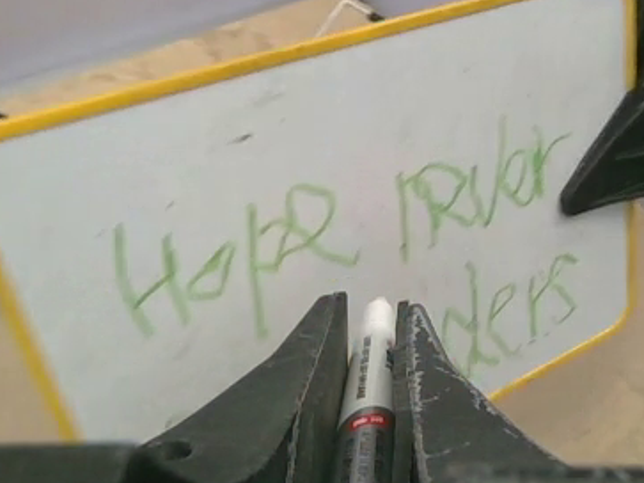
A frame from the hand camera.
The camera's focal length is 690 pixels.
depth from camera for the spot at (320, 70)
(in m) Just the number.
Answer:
0.266
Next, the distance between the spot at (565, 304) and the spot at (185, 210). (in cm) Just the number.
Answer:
21.5
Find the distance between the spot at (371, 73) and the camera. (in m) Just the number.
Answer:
0.276
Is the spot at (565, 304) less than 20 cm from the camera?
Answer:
No
